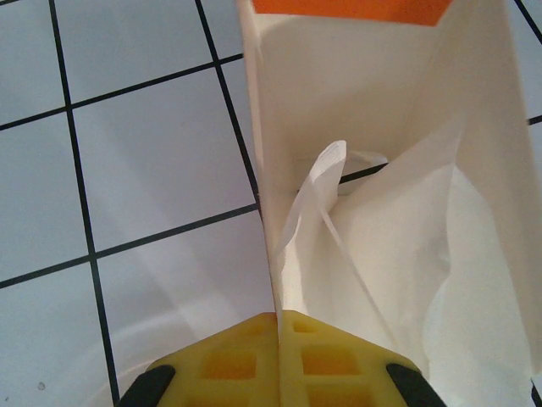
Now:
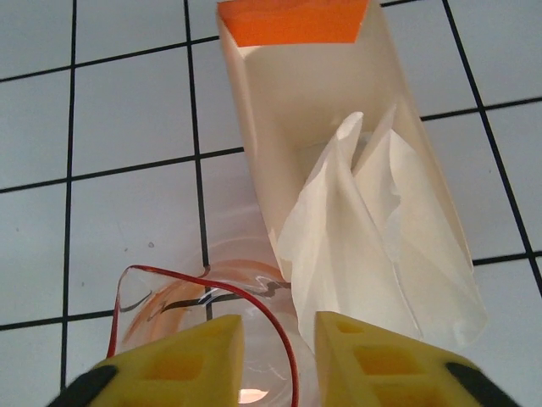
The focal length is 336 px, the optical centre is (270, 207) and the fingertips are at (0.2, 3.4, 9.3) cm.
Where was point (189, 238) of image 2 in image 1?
[90, 369]
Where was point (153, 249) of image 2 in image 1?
[44, 392]
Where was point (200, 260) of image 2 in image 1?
[108, 398]
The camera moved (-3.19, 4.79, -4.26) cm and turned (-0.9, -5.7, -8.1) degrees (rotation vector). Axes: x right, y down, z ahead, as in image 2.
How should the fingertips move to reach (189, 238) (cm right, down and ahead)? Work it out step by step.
Same point in image 1: (90, 369)
Lens distortion: small
Without the rotation = (90, 369) rotated by (0.9, 5.7, 8.1) degrees = (113, 332)
Disparity in y = 332 − 238 = 94 px
Pixels from centre = 332 − 207 = 125 px
Depth = (focal length × move down − pixels from centre × move ahead) ÷ disparity = (336 × 4.79 − 125 × (-4.26)) ÷ 94 = (1609.44 − (-532.5)) ÷ 94 = 2141.94 ÷ 94 = 22.8 cm
Right of the camera = (x − centre x) × depth ÷ focal length = (189 − 270) × 22.8 ÷ 336 = -5.5 cm
Down from the camera = (y − centre y) × depth ÷ focal length = (238 − 207) × 22.8 ÷ 336 = 2.1 cm
From the fingertips = (right, down, depth) − fingertips = (-5.5, 2.1, 22.8) − (0.2, 3.4, 9.3) = (-5.7, -1.3, 13.5) cm
Between the fingers? no
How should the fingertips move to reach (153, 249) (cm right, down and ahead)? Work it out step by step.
Same point in image 1: (44, 392)
Lens distortion: small
Without the rotation = (44, 392) rotated by (0.9, 5.7, 8.1) degrees = (70, 345)
Disparity in y = 345 − 249 = 96 px
Pixels from centre = 345 − 207 = 138 px
Depth = (focal length × move down − pixels from centre × move ahead) ÷ disparity = (336 × 4.79 − 138 × (-4.26)) ÷ 96 = (1609.44 − (-587.88)) ÷ 96 = 2197.32 ÷ 96 = 22.9 cm
Right of the camera = (x − centre x) × depth ÷ focal length = (153 − 270) × 22.9 ÷ 336 = -8.0 cm
Down from the camera = (y − centre y) × depth ÷ focal length = (249 − 207) × 22.9 ÷ 336 = 2.9 cm
From the fingertips = (right, down, depth) − fingertips = (-8.0, 2.9, 22.9) − (0.2, 3.4, 9.3) = (-8.2, -0.5, 13.6) cm
Between the fingers? no
